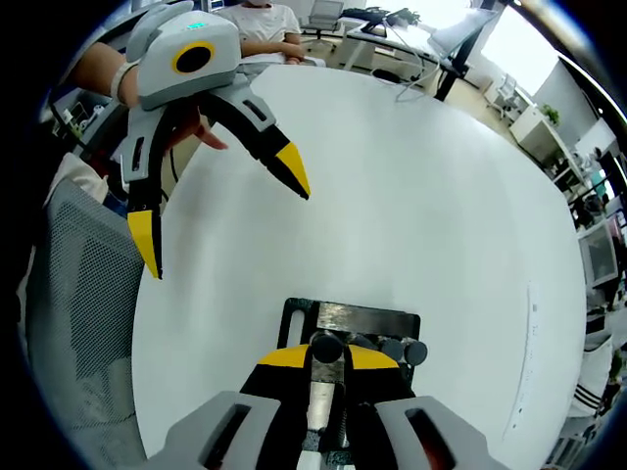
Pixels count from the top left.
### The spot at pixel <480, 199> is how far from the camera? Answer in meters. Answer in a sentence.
In this image, the depth of the spot at pixel <480, 199> is roughly 0.263 m.

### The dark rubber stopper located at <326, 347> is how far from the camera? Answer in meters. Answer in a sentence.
In this image, the depth of the dark rubber stopper located at <326, 347> is roughly 0.117 m.

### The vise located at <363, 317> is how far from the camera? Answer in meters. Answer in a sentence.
In this image, the depth of the vise located at <363, 317> is roughly 0.148 m.

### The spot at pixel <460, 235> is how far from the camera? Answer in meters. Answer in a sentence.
In this image, the depth of the spot at pixel <460, 235> is roughly 0.232 m.

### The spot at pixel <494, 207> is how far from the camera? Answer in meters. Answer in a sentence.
In this image, the depth of the spot at pixel <494, 207> is roughly 0.263 m.

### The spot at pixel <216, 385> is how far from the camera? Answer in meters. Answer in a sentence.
In this image, the depth of the spot at pixel <216, 385> is roughly 0.151 m.

